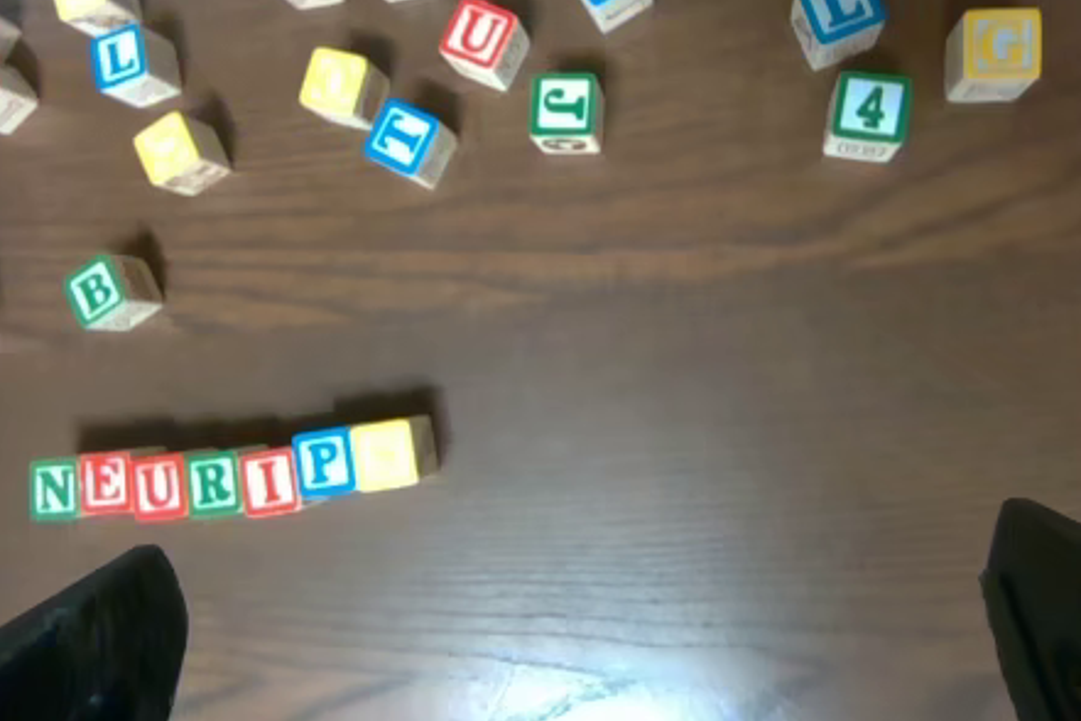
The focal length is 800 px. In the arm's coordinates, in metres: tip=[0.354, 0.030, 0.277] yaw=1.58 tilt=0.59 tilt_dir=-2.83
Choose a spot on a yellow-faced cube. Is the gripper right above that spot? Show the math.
Yellow-faced cube: pixel (182, 155)
Spot straight below the gripper: (678, 454)
Gap right in the image ~ -0.248 m
Gap up in the image ~ 0.148 m
Image right, in the arm's axes = (cos(yaw), sin(yaw)) = (cos(1.58), sin(1.58)) = (-0.009, 1.000)
Image up, in the arm's axes = (-sin(yaw), cos(yaw)) = (-1.000, -0.009)
Move = gap right * image right + gap up * image up = -0.248 * (-0.009, 1.000) + 0.148 * (-1.000, -0.009) = (-0.146, -0.249) m
Target = tip + move = (0.354, 0.030) + (-0.146, -0.249) = (0.208, -0.219) m
Length of the move = sqrt((-0.146)**2 + (-0.249)**2) = 0.289 m
Lined up (within 0.02 m)? 0.289 >= 0.02, so no
